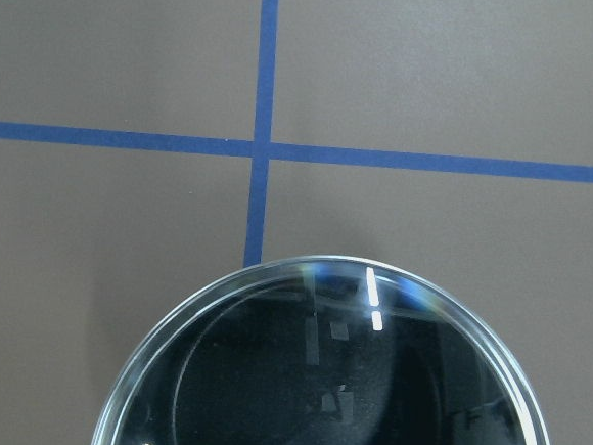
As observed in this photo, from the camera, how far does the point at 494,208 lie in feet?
0.926

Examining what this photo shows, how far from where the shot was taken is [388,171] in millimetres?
282

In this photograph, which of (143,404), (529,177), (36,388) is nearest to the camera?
(143,404)

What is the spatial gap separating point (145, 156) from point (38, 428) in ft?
0.537

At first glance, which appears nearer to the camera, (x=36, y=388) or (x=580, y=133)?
(x=36, y=388)

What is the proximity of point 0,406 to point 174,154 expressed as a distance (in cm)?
17.1

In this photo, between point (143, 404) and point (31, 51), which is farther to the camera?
point (31, 51)

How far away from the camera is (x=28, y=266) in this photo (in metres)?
0.270

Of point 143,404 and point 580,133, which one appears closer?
point 143,404

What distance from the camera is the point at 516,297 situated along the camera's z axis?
0.278 meters

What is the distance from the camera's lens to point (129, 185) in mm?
277

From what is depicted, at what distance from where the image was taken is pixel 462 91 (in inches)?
11.35

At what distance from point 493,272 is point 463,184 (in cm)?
5.5

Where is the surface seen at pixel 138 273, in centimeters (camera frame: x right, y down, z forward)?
(-9.1, 2.9, 27.2)

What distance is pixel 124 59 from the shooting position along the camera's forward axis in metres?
0.284

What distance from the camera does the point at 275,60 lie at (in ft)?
0.940

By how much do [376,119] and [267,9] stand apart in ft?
0.309

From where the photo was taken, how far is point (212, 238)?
275 millimetres

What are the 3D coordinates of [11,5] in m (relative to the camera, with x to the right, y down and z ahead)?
(-0.171, -0.130, 0.285)

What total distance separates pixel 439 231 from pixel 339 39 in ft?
0.427

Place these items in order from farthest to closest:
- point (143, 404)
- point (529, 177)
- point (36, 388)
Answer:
point (529, 177) → point (36, 388) → point (143, 404)

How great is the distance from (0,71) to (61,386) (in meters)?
0.187

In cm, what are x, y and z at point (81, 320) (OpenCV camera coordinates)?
(-12.2, 5.6, 26.8)
